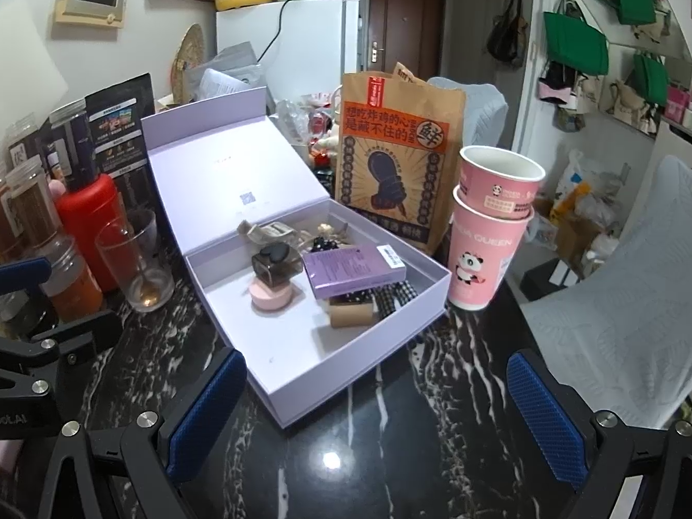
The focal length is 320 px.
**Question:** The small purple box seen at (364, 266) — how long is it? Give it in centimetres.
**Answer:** 9.0cm.

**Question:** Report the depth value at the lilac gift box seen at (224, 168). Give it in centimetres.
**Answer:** It's about 41.5cm away.

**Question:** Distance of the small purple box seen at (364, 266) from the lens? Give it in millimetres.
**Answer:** Approximately 300mm.

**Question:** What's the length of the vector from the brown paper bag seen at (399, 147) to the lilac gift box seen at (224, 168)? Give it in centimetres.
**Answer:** Around 25.4cm.

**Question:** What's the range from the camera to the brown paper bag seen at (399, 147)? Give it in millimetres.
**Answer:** Approximately 374mm.

